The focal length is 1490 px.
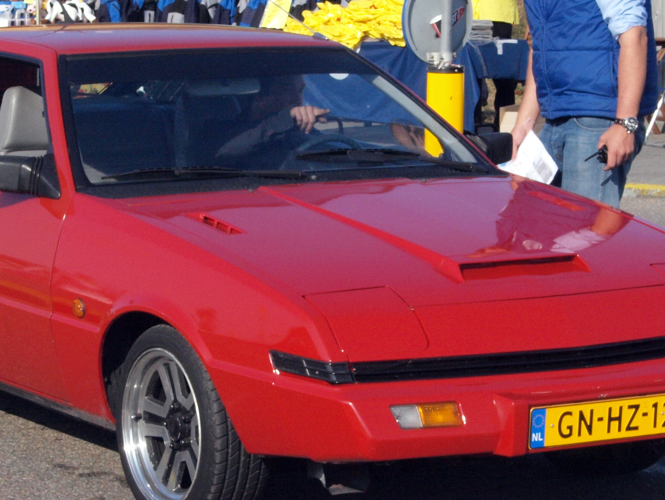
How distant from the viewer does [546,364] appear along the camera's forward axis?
395cm

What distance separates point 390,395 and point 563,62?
2.57 metres

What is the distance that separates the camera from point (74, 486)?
15.7ft

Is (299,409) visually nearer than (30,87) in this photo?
Yes

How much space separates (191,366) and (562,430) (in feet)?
3.32

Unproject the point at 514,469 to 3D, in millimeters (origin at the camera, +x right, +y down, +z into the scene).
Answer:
(604, 729, 4999)

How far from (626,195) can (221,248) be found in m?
8.72

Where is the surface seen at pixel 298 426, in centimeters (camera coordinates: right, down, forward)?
(-9, 45, 383)

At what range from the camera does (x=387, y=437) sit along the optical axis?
3744 mm

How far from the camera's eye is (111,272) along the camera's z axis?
4.33 meters

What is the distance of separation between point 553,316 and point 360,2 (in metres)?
10.8

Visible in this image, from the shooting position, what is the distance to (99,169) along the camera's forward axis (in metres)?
4.72

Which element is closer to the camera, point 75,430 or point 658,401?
point 658,401

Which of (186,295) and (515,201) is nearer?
(186,295)

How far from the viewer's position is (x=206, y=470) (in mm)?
4098

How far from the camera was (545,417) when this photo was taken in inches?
152

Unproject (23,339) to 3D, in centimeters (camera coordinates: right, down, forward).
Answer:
(-99, 29, 474)

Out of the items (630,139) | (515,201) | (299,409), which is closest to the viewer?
(299,409)

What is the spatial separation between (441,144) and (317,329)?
1.73 metres

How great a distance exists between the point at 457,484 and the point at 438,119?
55.1 inches

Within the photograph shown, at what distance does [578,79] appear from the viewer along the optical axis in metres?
5.92

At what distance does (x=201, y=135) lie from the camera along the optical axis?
16.2ft

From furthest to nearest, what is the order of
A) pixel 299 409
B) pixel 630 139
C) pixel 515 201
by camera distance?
pixel 630 139, pixel 515 201, pixel 299 409
